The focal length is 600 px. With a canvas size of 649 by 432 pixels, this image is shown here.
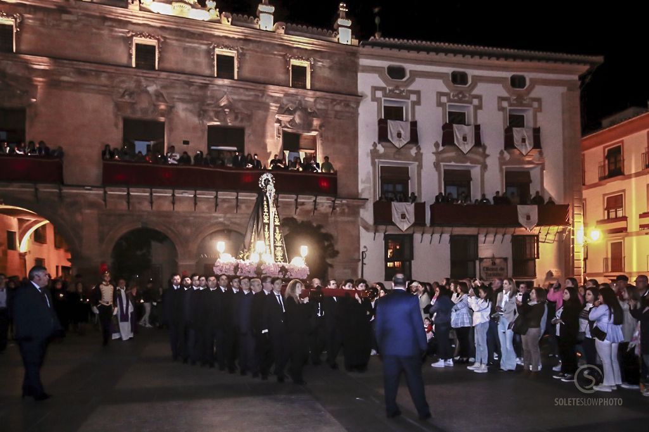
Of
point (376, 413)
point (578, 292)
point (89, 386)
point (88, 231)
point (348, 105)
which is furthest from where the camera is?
point (348, 105)

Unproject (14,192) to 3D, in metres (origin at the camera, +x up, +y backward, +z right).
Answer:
(0.86, -22.30, -11.50)

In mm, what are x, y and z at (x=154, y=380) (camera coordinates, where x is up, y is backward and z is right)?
(-3118, -11375, -3214)

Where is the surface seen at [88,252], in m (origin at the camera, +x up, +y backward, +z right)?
(-1.42, -23.42, -9.22)

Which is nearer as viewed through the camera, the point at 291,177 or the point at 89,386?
the point at 89,386

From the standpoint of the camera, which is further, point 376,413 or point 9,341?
point 9,341

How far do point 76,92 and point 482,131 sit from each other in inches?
732

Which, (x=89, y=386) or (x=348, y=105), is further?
(x=348, y=105)

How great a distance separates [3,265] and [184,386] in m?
19.1

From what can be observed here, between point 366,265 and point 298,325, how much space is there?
654 inches

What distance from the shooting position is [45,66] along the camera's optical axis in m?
23.1

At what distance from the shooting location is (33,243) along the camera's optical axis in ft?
98.7

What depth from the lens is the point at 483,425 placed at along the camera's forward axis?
795cm

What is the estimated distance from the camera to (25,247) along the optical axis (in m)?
28.8

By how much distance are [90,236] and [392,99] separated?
48.4 ft

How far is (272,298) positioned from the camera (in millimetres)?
11164

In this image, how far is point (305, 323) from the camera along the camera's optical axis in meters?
11.2

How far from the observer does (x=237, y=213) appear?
1001 inches

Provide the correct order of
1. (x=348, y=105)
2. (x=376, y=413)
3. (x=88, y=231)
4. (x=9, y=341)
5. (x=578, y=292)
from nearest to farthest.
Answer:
(x=376, y=413) < (x=578, y=292) < (x=9, y=341) < (x=88, y=231) < (x=348, y=105)

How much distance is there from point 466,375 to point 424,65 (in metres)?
20.1

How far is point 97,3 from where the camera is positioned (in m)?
23.8

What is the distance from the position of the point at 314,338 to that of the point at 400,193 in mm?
15872

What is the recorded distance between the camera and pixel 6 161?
21797 mm
